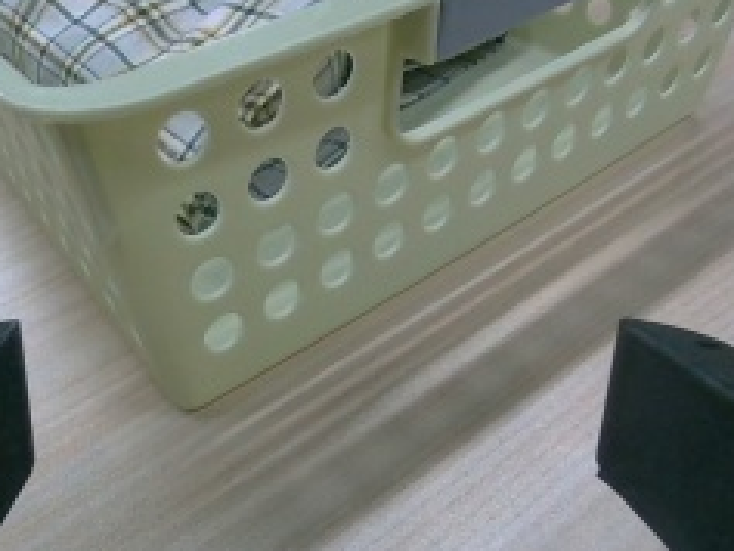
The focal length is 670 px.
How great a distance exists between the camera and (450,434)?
0.178 metres

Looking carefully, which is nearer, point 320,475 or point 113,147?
point 113,147

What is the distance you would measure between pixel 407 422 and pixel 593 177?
0.411 feet

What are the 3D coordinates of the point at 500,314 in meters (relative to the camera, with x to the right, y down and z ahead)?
(0.038, 0.012, 0.208)

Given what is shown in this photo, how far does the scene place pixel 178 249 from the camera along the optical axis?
0.144 metres

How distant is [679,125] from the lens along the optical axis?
0.910ft

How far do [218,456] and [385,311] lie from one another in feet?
0.224

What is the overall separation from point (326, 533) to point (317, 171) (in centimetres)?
8.5

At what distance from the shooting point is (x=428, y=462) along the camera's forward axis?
172 millimetres

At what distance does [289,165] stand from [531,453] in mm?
94

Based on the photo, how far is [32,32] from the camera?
22.7cm

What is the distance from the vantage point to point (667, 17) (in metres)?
0.232

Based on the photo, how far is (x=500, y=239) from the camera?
231 millimetres

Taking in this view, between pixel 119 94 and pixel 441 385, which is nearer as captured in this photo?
pixel 119 94

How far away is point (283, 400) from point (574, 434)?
7.5 cm

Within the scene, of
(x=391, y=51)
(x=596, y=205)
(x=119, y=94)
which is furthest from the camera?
(x=596, y=205)

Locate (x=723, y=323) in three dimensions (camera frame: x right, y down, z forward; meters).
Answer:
(0.100, 0.014, 0.208)

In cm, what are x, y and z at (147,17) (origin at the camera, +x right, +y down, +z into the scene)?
(-7.3, -8.6, 21.7)

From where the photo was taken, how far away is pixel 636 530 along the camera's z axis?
16.2 cm

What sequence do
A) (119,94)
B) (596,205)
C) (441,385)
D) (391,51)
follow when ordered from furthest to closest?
(596,205) > (441,385) > (391,51) > (119,94)

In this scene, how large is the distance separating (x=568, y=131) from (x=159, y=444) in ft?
0.522

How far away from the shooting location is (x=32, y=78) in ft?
0.753

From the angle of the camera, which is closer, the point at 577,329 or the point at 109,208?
the point at 109,208
